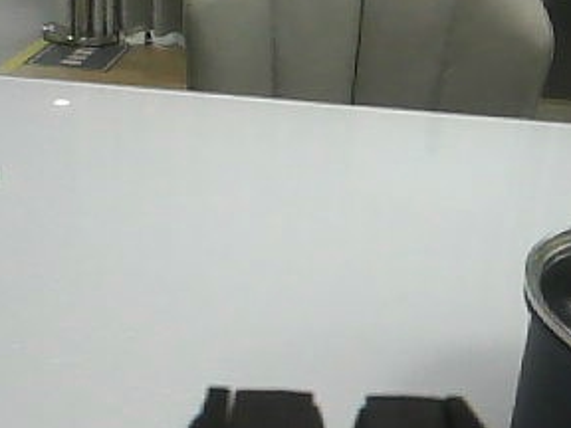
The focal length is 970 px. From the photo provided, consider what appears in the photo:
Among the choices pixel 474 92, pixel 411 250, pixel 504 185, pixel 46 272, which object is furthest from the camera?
pixel 474 92

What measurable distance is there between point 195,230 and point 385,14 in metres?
0.799

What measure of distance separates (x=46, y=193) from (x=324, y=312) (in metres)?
0.230

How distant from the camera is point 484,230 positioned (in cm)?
65.6

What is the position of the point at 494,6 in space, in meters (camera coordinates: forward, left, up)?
(1.269, -0.275, 0.272)

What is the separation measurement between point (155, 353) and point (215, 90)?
32.66 inches

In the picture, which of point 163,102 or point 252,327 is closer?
point 252,327

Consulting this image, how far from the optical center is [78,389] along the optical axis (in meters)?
0.452

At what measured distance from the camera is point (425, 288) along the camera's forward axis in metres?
0.569

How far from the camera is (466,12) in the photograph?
1.294 m

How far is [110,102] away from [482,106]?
1.975 feet

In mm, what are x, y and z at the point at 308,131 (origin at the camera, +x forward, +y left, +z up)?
(827, -20, 70)

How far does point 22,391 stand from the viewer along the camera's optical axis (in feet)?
1.475

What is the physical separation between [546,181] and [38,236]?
1.275 ft

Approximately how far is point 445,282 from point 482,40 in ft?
2.525

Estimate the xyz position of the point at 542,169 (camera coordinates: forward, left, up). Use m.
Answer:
(0.779, -0.208, 0.036)

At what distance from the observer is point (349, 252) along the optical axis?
0.609 m

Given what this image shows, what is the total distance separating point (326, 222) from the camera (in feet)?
2.129

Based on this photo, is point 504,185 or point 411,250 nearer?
point 411,250

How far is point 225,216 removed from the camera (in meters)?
0.648

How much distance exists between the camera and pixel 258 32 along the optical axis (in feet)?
4.262

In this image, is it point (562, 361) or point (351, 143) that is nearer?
point (562, 361)

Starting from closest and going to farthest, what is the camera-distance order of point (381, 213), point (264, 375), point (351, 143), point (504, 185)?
point (264, 375) < point (381, 213) < point (504, 185) < point (351, 143)
